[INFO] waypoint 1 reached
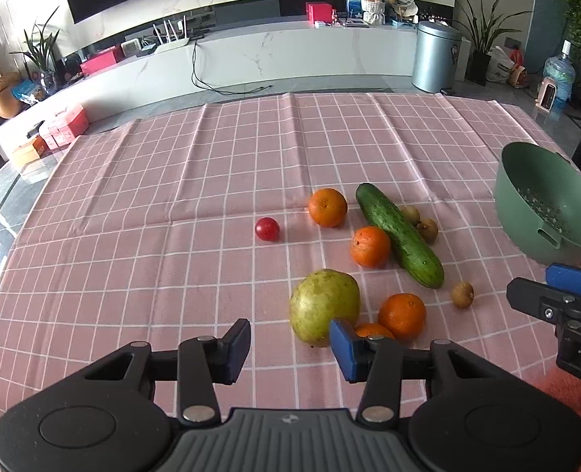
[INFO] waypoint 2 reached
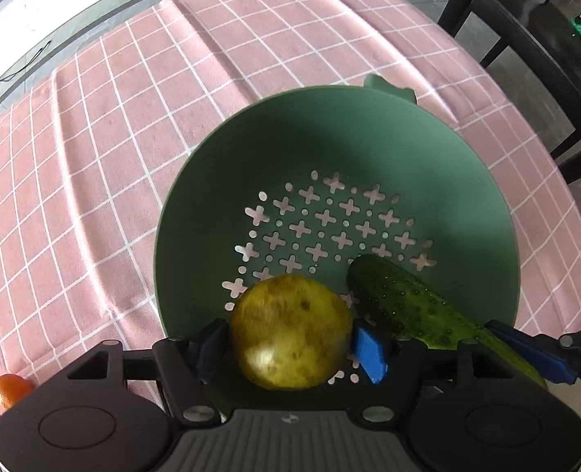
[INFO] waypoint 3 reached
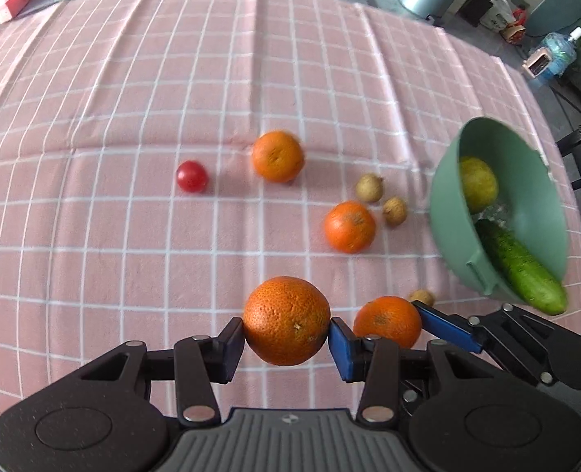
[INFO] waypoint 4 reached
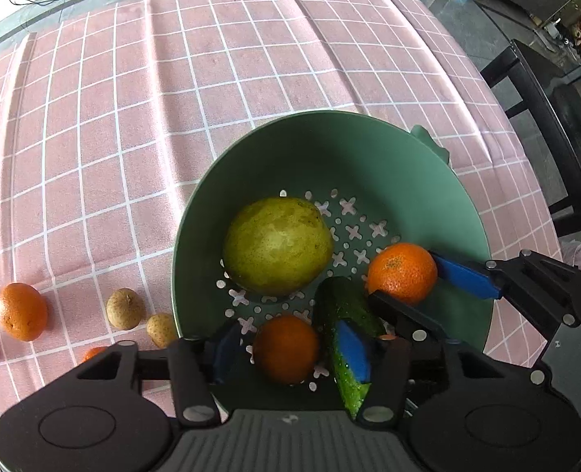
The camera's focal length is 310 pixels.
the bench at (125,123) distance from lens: 22.3 centimeters
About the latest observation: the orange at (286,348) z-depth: 16.8 centimeters
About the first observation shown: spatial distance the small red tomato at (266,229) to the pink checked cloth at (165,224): 14.8 centimeters
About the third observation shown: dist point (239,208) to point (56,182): 18.6 centimeters
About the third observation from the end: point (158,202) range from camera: 22.5 centimeters
